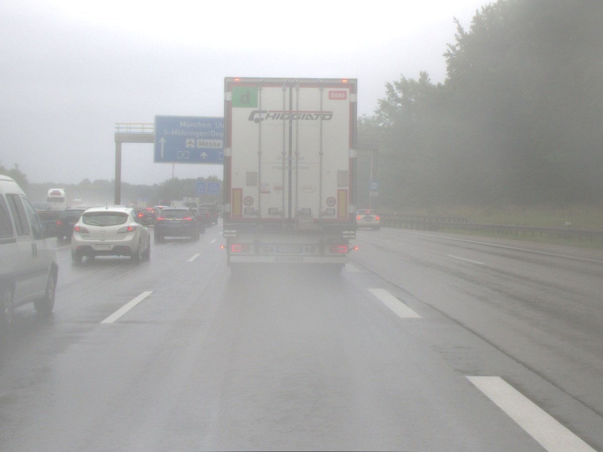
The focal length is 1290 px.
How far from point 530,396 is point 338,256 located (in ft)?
48.9

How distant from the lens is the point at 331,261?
25049 mm

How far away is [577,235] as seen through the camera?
62147 millimetres

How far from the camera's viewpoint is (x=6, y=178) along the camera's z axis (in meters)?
15.2

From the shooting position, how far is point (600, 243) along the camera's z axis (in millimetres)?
55069

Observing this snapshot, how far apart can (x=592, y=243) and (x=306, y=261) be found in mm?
33446

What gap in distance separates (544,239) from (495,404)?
5593 cm

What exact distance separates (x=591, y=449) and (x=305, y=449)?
17051 millimetres

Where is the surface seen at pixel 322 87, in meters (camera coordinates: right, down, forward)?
(0.41, -2.68, 25.01)

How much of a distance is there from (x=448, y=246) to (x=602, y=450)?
16982 millimetres

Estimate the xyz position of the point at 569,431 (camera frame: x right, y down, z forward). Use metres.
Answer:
(1.81, 1.38, 8.72)

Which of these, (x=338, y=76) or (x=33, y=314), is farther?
(x=338, y=76)

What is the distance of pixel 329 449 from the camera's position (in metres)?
24.7

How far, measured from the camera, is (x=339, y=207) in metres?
25.0

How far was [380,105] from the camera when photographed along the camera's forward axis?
81.7ft

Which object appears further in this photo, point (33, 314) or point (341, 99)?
point (341, 99)

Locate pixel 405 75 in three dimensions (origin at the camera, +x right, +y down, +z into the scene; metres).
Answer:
(2.01, -2.88, 24.95)

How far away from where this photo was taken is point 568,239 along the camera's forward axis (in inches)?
2392

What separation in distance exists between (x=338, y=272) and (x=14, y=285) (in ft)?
38.1

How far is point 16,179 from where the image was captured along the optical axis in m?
15.7
